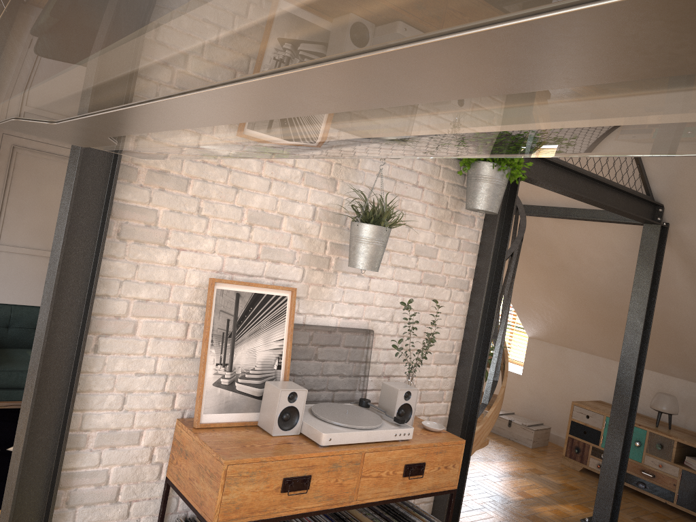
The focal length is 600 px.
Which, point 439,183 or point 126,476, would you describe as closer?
point 126,476

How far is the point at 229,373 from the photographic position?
244cm

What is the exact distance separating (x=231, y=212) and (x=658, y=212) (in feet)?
11.6

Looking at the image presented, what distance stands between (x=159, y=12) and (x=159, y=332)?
229 cm

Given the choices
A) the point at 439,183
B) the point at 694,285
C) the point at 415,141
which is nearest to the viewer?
the point at 415,141

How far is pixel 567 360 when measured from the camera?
6.82 metres

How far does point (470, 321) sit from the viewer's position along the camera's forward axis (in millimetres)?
3426

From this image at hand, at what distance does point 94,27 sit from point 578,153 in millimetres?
231

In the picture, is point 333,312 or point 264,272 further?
point 333,312

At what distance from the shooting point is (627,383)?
458cm

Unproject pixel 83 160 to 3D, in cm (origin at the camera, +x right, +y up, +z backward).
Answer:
(-92, 26, -208)

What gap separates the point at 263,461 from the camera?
7.09 ft

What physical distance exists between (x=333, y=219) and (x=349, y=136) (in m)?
2.44

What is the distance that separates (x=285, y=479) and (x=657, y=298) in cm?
429

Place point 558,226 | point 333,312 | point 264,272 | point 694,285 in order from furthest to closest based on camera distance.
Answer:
point 558,226 → point 694,285 → point 333,312 → point 264,272

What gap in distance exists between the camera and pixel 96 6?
8.4 inches

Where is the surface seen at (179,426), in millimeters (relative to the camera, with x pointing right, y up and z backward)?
(-665, -752, -2370)

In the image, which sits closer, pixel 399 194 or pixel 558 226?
pixel 399 194

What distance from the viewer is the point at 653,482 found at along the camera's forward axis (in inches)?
211

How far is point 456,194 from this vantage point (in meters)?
3.30

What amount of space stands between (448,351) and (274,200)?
142cm

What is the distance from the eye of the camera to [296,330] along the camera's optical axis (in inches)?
107

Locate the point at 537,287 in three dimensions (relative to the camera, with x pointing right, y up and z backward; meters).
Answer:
(2.02, -0.56, -6.41)
